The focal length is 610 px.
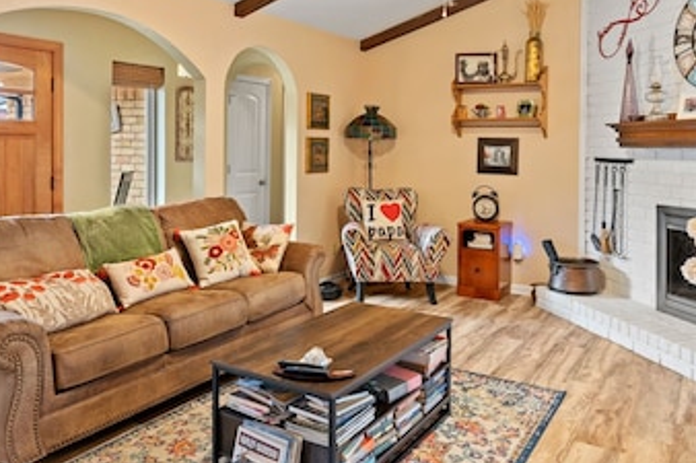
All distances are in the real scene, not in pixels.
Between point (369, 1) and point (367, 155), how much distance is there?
166 cm

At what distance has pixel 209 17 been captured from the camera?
4.19 metres

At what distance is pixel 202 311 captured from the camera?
3.18 m

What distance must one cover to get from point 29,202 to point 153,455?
2.77m

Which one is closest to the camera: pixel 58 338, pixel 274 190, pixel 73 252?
pixel 58 338

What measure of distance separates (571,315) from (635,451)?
2.04 metres

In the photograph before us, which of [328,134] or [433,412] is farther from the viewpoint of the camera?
[328,134]

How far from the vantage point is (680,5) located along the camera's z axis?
416 cm

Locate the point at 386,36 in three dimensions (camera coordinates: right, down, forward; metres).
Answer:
(0.37, -1.94, 5.87)

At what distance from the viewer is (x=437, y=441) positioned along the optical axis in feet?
9.38

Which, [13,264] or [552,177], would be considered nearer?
[13,264]

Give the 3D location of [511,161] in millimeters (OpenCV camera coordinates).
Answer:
(1479, -653, 5561)

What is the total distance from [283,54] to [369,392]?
10.8 feet

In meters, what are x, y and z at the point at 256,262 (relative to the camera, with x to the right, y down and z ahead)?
(-0.59, 0.18, 3.96)

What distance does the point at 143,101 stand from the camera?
5.63 metres

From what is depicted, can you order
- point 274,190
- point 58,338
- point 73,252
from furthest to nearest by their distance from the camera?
point 274,190 → point 73,252 → point 58,338

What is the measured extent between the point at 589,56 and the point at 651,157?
1.07m

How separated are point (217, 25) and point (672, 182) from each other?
3.41 metres

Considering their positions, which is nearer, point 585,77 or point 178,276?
point 178,276

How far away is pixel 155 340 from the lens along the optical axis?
2.92 meters

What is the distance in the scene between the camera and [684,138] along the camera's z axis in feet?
13.1

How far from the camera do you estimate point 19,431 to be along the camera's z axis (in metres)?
2.45

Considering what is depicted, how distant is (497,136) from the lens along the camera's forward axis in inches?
221
